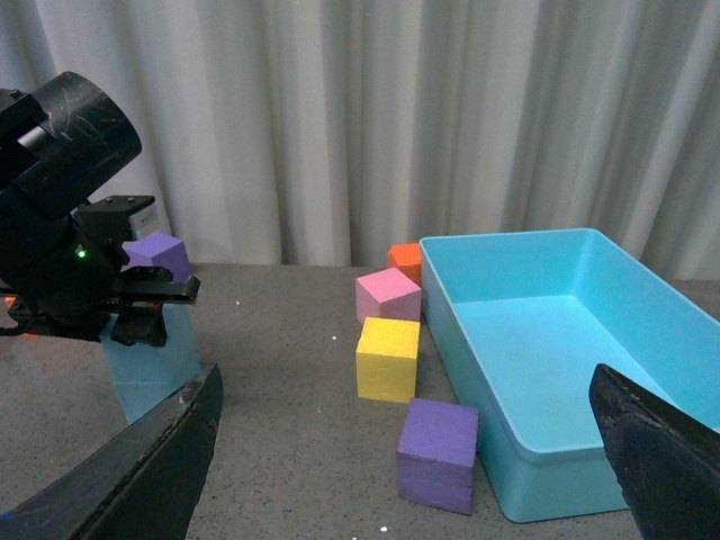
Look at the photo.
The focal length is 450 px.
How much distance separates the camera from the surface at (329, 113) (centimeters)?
59.6 cm
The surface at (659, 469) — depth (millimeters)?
79 mm
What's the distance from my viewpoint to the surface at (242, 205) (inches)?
26.3 in
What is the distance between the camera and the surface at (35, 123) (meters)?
0.243 m
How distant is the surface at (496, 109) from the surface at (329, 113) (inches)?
8.9 in
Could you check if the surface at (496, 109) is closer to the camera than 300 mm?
nope
